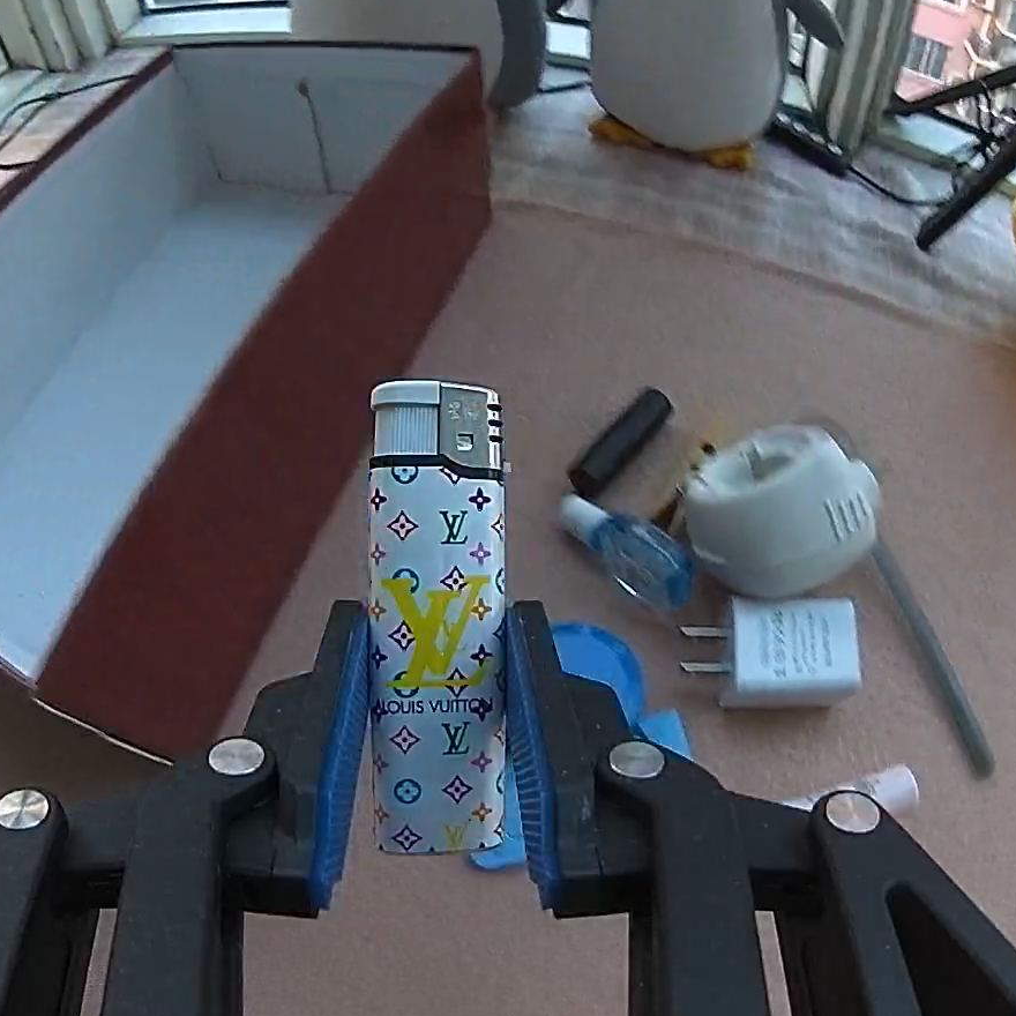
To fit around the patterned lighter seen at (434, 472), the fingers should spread 2.2 cm.
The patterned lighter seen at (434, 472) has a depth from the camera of 11.7 cm.
